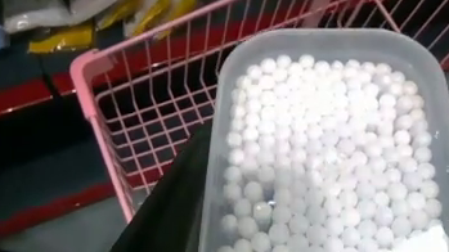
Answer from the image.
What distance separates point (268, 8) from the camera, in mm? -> 808 millimeters from the camera.
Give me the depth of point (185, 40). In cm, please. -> 78.2 centimeters from the camera.
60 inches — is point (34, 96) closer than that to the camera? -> Yes.
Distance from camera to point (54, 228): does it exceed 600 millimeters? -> Yes.
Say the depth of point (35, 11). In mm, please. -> The camera is 760 millimeters from point (35, 11).
